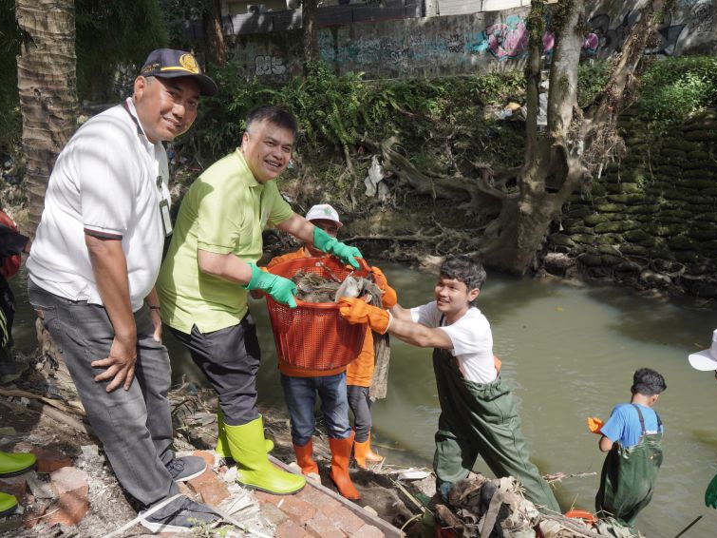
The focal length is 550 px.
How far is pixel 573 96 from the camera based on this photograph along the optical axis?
27.5 ft

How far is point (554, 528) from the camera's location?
110 inches

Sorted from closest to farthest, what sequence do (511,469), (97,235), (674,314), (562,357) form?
(97,235), (511,469), (562,357), (674,314)

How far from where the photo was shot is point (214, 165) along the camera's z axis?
2.81 meters

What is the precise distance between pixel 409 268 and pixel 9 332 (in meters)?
7.75

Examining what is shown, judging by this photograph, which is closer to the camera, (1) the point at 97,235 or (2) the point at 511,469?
(1) the point at 97,235

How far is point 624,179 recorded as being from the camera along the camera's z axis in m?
9.84

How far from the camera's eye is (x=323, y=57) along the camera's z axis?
1538cm

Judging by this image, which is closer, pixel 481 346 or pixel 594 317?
pixel 481 346

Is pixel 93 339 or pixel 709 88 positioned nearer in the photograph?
pixel 93 339

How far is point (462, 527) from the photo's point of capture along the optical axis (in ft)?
9.38

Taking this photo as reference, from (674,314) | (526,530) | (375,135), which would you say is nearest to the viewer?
(526,530)

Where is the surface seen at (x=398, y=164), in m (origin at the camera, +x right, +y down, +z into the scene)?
(0.85, -2.24, 11.98)

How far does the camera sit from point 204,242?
2.60 metres

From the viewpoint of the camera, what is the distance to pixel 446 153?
39.3 ft

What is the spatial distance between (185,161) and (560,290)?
966cm

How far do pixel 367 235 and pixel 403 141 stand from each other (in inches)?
94.9

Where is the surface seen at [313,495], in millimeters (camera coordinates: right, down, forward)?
(-246, 1244, 3039)

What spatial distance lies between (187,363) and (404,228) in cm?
599

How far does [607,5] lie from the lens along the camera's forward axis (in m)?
12.8

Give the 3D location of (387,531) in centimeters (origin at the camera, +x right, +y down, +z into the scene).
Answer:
(15, 132, 280)

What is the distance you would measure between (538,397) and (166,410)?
465cm

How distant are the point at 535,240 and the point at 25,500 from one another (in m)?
8.78
